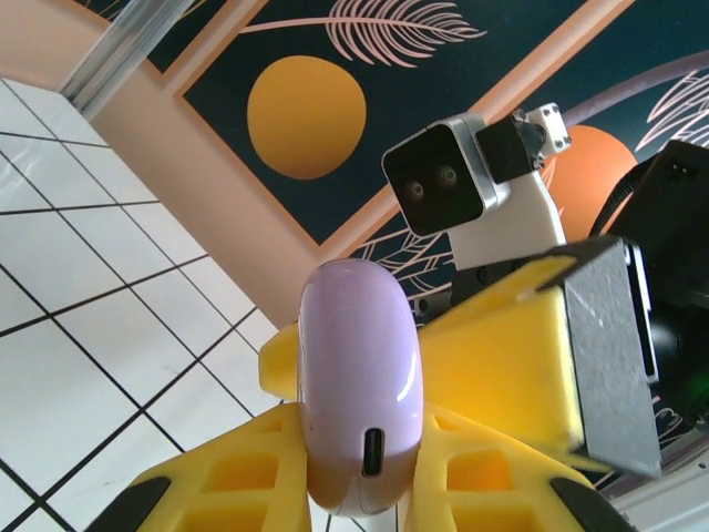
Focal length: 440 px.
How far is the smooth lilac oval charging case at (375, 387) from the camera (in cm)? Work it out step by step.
Actual span ≈ 2.0 cm
Opposite edges: (299, 387), (422, 387)
Span in pixels = 422 - 299 = 123 px
Distance from the camera = focal length · actual span / span in pixels = 440 · 2.0 / 123 = 7.2 cm
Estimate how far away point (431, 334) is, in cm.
10.1
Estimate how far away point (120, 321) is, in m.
0.387
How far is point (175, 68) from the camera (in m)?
0.651
